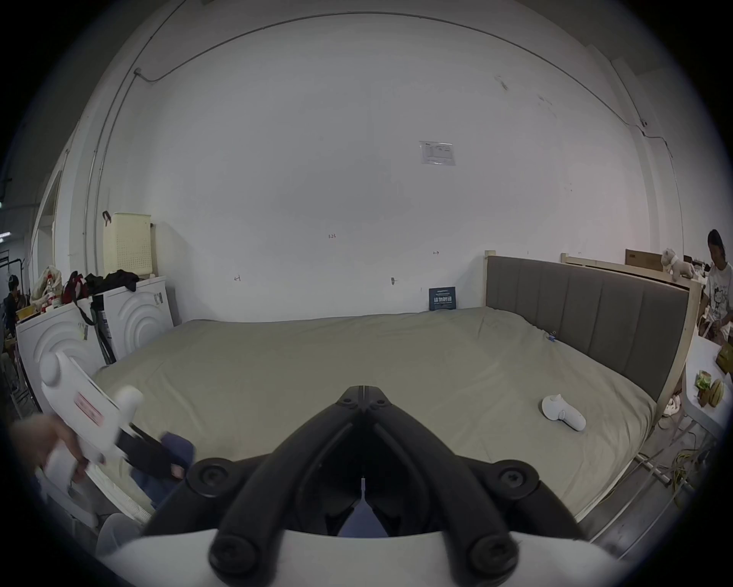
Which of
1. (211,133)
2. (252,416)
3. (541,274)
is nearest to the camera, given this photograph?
(252,416)

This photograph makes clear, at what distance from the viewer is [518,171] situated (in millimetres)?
1133

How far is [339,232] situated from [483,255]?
90.7 centimetres

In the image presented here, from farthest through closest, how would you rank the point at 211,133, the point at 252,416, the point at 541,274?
1. the point at 211,133
2. the point at 541,274
3. the point at 252,416

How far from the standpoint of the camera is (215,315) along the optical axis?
1.26 metres

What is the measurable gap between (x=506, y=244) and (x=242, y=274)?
172.0cm

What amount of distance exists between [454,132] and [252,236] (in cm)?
145.2

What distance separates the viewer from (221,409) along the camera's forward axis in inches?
16.95

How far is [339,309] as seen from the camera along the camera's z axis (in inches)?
50.17

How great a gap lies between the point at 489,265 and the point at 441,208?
44.2 centimetres

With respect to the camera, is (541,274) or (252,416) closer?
(252,416)

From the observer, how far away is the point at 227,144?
103.7 centimetres

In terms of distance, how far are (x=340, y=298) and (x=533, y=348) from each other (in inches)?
39.54

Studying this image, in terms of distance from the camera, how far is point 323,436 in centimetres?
6.6

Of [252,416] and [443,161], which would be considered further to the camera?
[443,161]

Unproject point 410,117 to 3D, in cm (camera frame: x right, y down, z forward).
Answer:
(27.4, -111.6, 105.8)

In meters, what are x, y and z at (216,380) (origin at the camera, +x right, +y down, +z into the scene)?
(-0.486, 0.280, 0.555)

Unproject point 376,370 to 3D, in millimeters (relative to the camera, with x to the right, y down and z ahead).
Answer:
(29, 234, 641)

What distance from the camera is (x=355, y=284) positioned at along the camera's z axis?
4.105 feet

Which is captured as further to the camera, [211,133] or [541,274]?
[211,133]

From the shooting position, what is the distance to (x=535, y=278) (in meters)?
0.74

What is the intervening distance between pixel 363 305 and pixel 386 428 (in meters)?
1.20

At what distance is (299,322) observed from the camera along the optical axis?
1.13 metres
